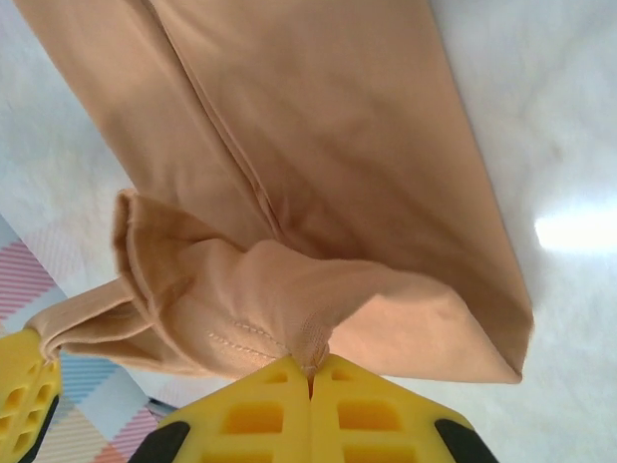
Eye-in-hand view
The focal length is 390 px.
What's the spatial distance between the spot at pixel <534, 267> and the spot at pixel <504, 166>?
A: 14 mm
B: 30 mm
C: 20 mm
D: 45 mm
=> D
I'm trying to tell which is farther from the camera, the spot at pixel <45, 218> or the spot at pixel <534, 267>.
A: the spot at pixel <534, 267>
B: the spot at pixel <45, 218>
=> B
How far off is the spot at pixel <418, 365> from the spot at pixel <494, 49>?
A: 96 mm
B: 141 mm
C: 66 mm
D: 206 mm
=> B
Pick the nearer of the spot at pixel <418, 365> and the spot at pixel <504, 166>.
A: the spot at pixel <418, 365>
B: the spot at pixel <504, 166>
=> B
